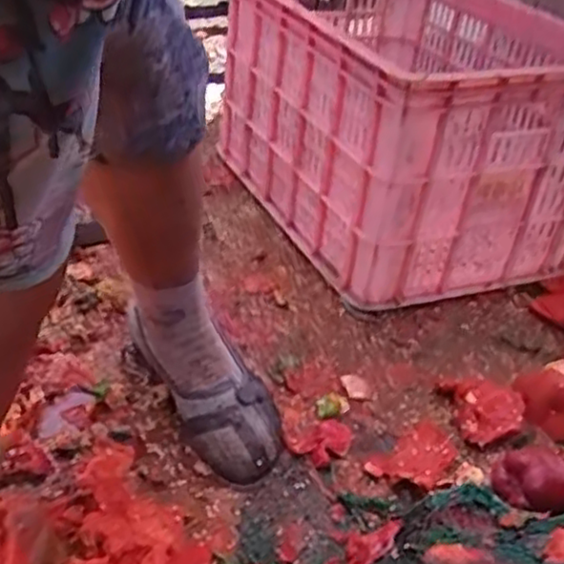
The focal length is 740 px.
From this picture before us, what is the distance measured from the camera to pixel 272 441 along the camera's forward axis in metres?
0.665

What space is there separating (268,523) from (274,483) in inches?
1.74

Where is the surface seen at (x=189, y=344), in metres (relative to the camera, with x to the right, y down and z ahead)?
(-0.085, 0.058, 0.673)

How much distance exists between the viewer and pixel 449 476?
670mm

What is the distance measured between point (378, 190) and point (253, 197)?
1.099ft

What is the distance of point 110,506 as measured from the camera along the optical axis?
59.2cm

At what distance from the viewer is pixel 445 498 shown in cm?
59.4

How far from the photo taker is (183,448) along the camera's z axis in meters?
0.677

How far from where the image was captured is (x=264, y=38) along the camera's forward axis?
1.007 metres

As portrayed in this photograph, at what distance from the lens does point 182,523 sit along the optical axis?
60.2 centimetres

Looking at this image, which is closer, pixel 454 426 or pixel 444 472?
pixel 444 472

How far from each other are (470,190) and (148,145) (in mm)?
469

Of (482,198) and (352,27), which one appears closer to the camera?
(482,198)

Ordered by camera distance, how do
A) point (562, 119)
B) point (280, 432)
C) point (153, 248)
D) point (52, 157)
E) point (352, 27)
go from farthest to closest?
point (352, 27)
point (562, 119)
point (280, 432)
point (153, 248)
point (52, 157)

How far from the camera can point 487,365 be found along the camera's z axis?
0.828m

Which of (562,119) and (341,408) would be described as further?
(562,119)

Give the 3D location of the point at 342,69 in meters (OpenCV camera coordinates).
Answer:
(0.066, -0.234, 0.833)

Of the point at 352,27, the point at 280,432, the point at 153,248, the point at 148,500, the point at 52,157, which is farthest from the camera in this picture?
the point at 352,27

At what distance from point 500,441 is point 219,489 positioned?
0.284 metres

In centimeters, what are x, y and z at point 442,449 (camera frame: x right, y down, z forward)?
(15.4, 16.1, 70.4)

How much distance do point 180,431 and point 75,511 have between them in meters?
0.147

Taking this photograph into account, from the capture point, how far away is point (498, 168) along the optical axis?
0.875 m

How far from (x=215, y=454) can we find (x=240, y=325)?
217 millimetres
